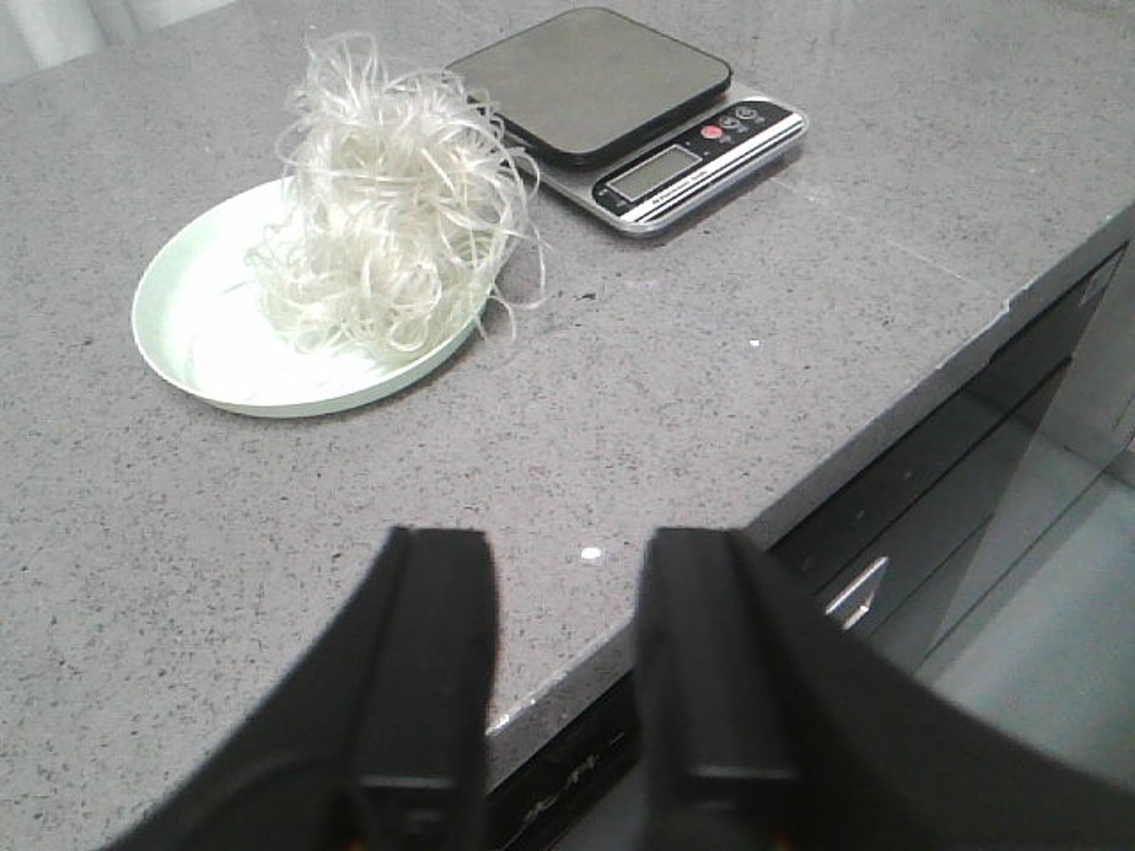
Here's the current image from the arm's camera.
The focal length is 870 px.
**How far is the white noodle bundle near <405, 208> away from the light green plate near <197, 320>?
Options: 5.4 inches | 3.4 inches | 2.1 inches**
5.4 inches

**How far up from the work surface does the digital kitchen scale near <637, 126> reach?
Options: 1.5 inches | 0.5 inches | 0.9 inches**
1.5 inches

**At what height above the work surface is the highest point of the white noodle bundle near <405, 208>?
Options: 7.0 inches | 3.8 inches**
3.8 inches

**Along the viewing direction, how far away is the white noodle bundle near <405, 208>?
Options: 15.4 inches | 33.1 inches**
15.4 inches

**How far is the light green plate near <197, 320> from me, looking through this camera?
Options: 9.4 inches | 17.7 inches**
17.7 inches

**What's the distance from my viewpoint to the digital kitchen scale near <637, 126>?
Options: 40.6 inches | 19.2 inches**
19.2 inches

